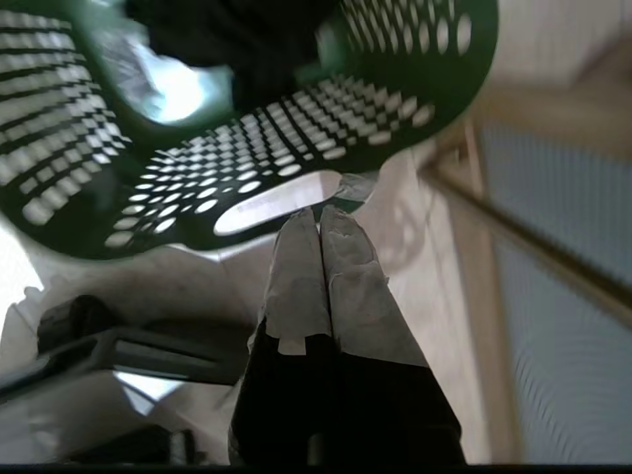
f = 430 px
**Question:** Estimate the true distance between pixel (x=430, y=125) and pixel (x=62, y=65). (in cm)
**Answer:** 39.7

**Question:** Measure pixel (x=230, y=28) to pixel (x=81, y=295), straight line. (in cm)
**Answer:** 44.5

**Question:** How far is pixel (x=81, y=295) from me, looking through this camera? (in cm)
**Answer:** 62.0

